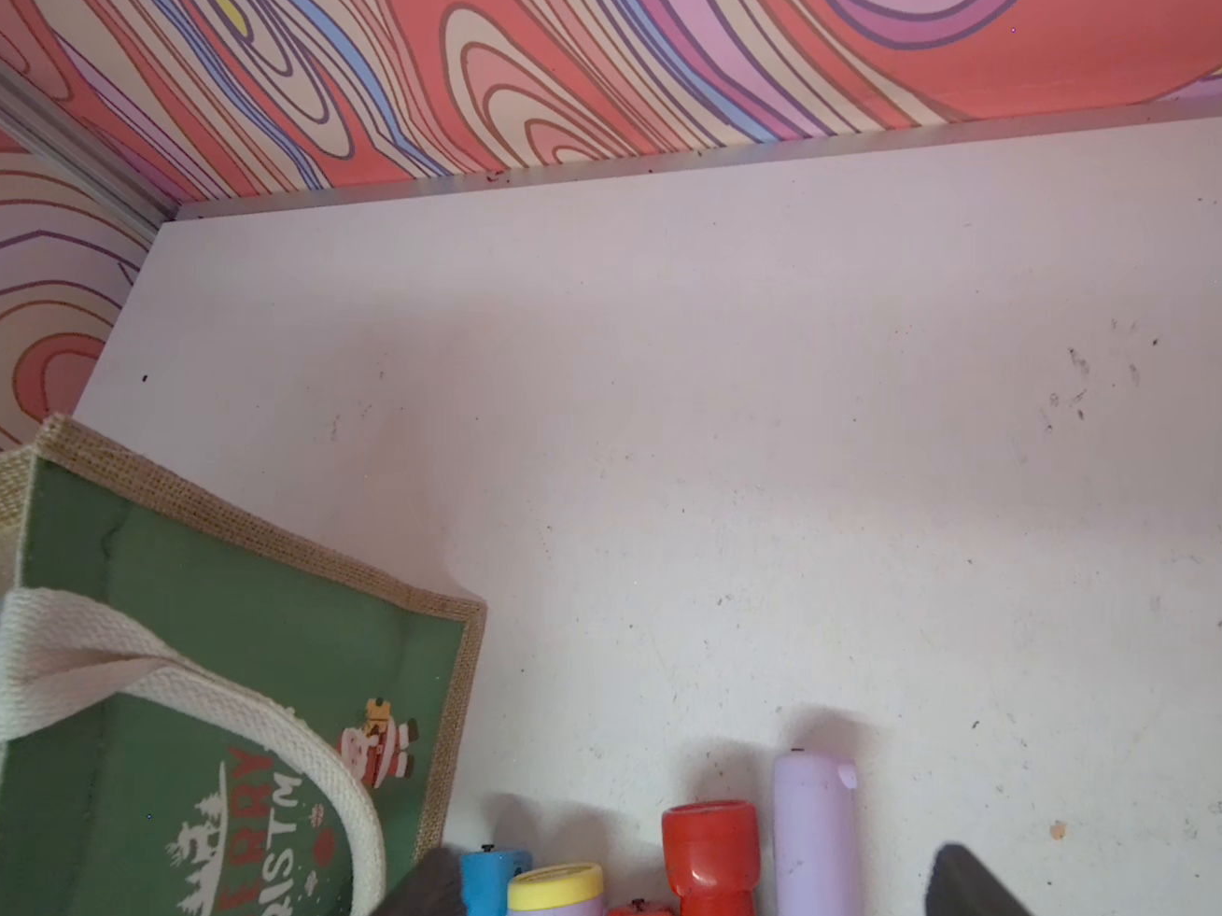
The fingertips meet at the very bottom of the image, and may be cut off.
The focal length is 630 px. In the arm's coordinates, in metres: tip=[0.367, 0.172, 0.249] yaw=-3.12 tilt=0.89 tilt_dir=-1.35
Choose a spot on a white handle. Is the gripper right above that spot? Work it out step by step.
White handle: pixel (72, 653)
Spot straight below the gripper: (810, 837)
Offset right in the picture ≈ -0.196 m
Offset up in the picture ≈ 0.048 m
Picture right, in the arm's axes = (cos(yaw), sin(yaw)) = (cos(-3.12), sin(-3.12)) = (-1.000, -0.022)
Picture up, in the arm's axes = (-sin(yaw), cos(yaw)) = (0.022, -1.000)
Move = offset right × picture right + offset up × picture up = -0.196 × (-1.000, -0.022) + 0.048 × (0.022, -1.000) = (0.197, -0.044) m
Goal = tip + move = (0.367, 0.172) + (0.197, -0.044) = (0.564, 0.128) m
Distance to move = √(0.197² + (-0.044)²) = 0.202 m
Lined up (within 0.02 m)? 0.202 ≥ 0.02, so no
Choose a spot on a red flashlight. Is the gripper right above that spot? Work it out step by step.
Red flashlight: pixel (707, 836)
Spot straight below the gripper: (810, 837)
Offset right in the picture ≈ -0.045 m
Offset up in the picture ≈ 0.000 m
Picture right, in the arm's axes = (cos(yaw), sin(yaw)) = (cos(-3.12), sin(-3.12)) = (-1.000, -0.022)
Picture up, in the arm's axes = (-sin(yaw), cos(yaw)) = (0.022, -1.000)
Move = offset right × picture right + offset up × picture up = -0.045 × (-1.000, -0.022) + 0.000 × (0.022, -1.000) = (0.045, 0.001) m
Goal = tip + move = (0.367, 0.172) + (0.045, 0.001) = (0.412, 0.173) m
Distance to move = √(0.045² + 0.001²) = 0.045 m
Lined up (within 0.02 m)? 0.045 ≥ 0.02, so no
